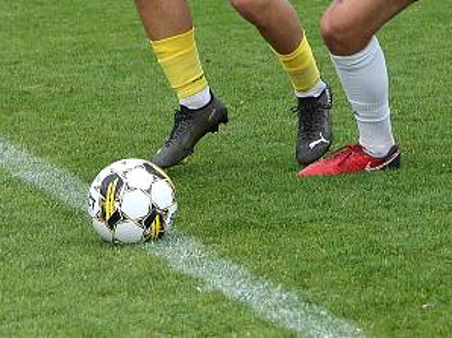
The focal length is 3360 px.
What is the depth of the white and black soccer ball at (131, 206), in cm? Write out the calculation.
Opposite edges: (86, 202), (177, 202)
True span ≈ 28.5 cm
Span in the image = 177 - 86 = 91 px
Depth = focal length × true span / span in the image = 3360 × 28.5 / 91 = 1052.3 cm
